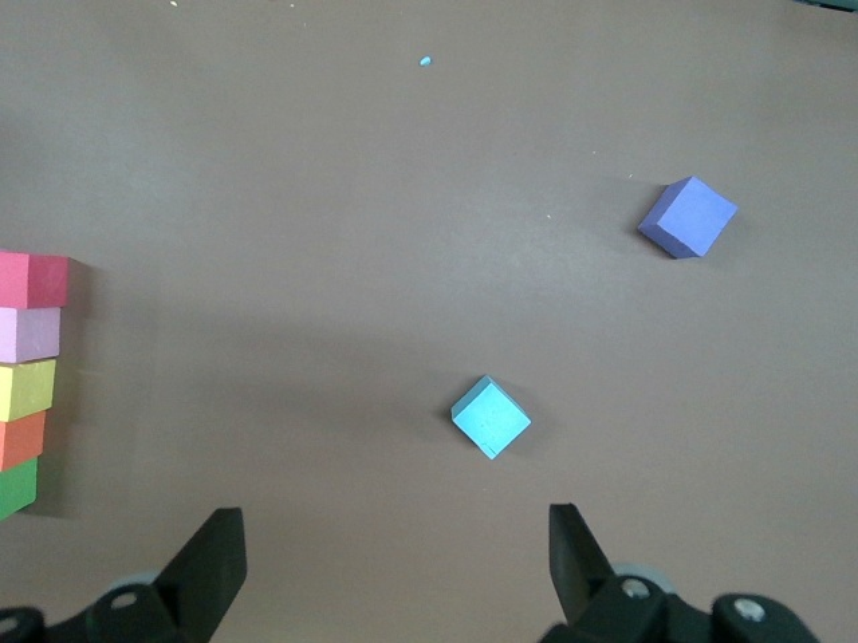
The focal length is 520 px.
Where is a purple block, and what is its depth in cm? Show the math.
Position in the image: (688, 215)
Edges: (664, 251), (709, 188)
Apparent size = √((709 - 664)² + (251 - 188)²) = 77 px
True size ≈ 7.9 cm
Distance = focal length · true size / apparent size = 520 · 7.9 / 77 = 53.4 cm
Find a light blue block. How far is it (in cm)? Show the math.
Position in the image: (491, 417)
Edges: (469, 437), (509, 396)
Apparent size = √((509 - 469)² + (437 - 396)²) = 57 px
True size ≈ 6.2 cm
Distance = focal length · true size / apparent size = 520 · 6.2 / 57 = 56.6 cm
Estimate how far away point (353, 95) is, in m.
0.583
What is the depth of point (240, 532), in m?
0.149
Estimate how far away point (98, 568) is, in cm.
63.4
